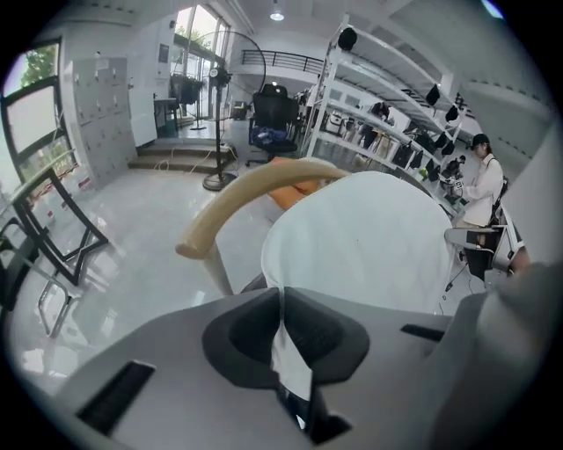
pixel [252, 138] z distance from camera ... 147.6 cm
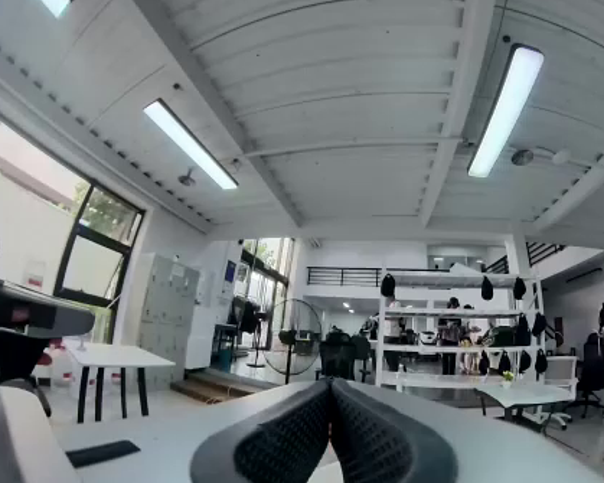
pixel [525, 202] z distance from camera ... 223.4 cm
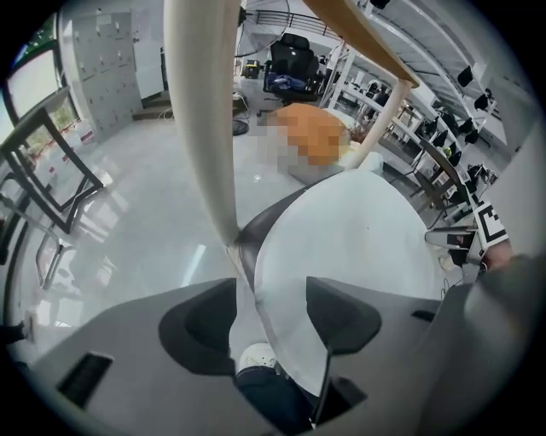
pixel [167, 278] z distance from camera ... 47.7 cm
